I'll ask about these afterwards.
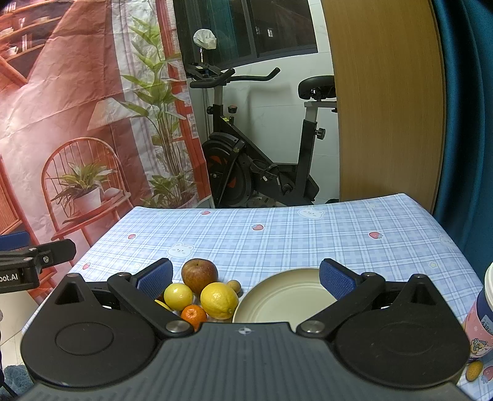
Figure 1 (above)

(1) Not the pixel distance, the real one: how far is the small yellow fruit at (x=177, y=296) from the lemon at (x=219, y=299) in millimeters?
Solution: 67
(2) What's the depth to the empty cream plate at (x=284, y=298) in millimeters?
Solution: 342
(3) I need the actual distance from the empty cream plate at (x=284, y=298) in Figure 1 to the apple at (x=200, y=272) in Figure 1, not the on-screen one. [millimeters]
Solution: 141
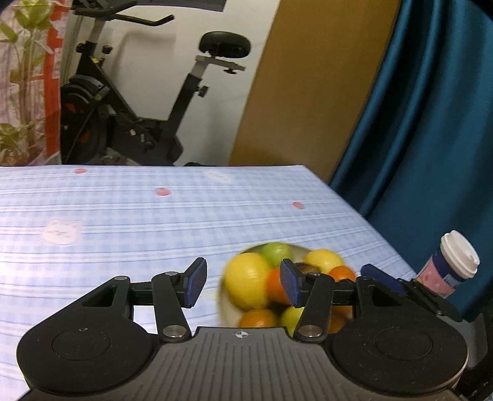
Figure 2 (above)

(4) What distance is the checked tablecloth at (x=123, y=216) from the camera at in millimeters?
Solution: 282
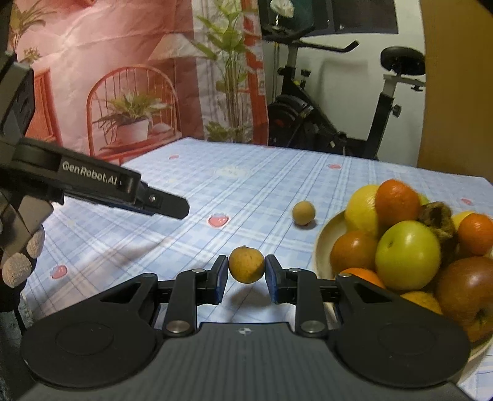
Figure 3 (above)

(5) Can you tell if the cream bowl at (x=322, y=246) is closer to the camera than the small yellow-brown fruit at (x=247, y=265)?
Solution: no
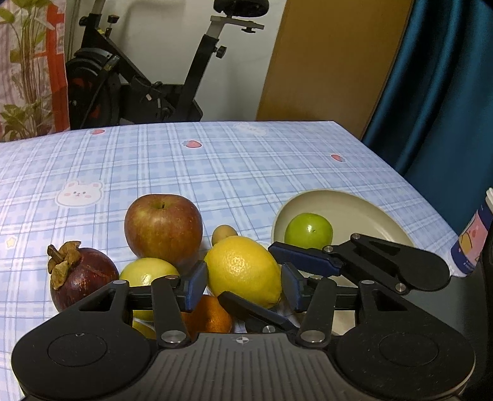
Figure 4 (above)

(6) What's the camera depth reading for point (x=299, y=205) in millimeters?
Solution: 238
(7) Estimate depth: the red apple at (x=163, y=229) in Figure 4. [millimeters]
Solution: 158
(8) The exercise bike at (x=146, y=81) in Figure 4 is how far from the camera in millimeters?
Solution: 752
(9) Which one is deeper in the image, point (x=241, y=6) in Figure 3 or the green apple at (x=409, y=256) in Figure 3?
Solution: point (x=241, y=6) in Figure 3
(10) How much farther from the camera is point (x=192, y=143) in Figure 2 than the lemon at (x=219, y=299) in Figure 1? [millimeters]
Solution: 926
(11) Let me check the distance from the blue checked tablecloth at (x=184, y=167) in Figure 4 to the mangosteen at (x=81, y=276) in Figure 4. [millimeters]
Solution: 208
